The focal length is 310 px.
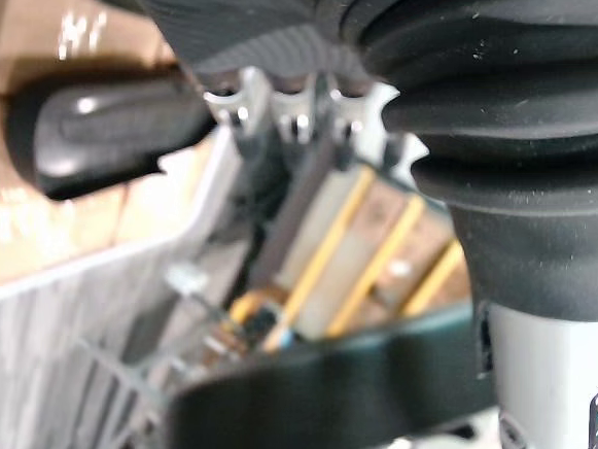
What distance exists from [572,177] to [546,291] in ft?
0.08

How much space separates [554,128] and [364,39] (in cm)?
4.2

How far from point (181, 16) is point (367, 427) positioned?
169mm

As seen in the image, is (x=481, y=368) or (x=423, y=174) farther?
(x=481, y=368)

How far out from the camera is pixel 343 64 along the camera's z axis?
103 mm

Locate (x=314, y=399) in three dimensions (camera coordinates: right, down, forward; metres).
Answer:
(0.007, 0.079, 0.140)

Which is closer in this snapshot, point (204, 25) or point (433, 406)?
point (204, 25)

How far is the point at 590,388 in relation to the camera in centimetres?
6.3

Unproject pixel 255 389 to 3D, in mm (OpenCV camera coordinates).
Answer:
(-19, 72, 135)

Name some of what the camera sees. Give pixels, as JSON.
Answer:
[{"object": "binned housing", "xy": [95, 143]}]

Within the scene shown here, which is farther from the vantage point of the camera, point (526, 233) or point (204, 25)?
point (204, 25)

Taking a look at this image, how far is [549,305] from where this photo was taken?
0.06 meters

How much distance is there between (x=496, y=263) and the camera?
0.07m

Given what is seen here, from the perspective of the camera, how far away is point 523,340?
0.07 m

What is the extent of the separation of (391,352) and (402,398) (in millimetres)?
21

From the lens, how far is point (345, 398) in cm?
14.4

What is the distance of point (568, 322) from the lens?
6.1 cm

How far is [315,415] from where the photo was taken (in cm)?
13.7
